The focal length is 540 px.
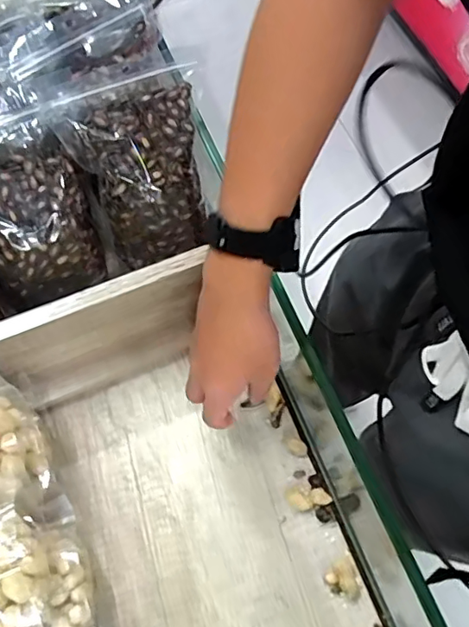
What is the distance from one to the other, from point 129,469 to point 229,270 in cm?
24.2

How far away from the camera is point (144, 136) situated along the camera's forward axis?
46.9cm

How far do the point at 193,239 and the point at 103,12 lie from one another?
0.233 m

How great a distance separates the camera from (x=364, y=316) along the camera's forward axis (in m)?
0.595

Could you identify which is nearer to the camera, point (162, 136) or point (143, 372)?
point (162, 136)

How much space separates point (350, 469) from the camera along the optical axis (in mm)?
529

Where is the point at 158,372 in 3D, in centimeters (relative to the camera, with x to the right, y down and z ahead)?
(-7.8, 5.2, 54.7)

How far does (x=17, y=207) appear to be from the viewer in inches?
17.70

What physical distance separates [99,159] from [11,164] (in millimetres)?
77

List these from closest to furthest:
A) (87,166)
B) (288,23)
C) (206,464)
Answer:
(288,23), (87,166), (206,464)

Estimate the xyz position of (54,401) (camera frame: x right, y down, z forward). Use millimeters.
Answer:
(-176, 80, 528)

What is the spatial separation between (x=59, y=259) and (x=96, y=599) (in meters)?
0.284

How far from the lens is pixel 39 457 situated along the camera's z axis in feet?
1.565

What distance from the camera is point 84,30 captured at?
44.2cm

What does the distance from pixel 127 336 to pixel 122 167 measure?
16.9cm

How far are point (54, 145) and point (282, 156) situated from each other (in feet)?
0.771

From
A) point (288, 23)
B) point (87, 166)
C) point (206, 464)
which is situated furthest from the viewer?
point (206, 464)

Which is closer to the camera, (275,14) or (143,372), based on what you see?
(275,14)

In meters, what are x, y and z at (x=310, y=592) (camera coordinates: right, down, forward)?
(0.059, 0.224, 0.505)

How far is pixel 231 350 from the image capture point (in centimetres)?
41.2

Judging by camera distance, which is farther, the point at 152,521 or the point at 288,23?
the point at 152,521

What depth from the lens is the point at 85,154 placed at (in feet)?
1.514

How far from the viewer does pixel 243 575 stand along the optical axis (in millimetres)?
506
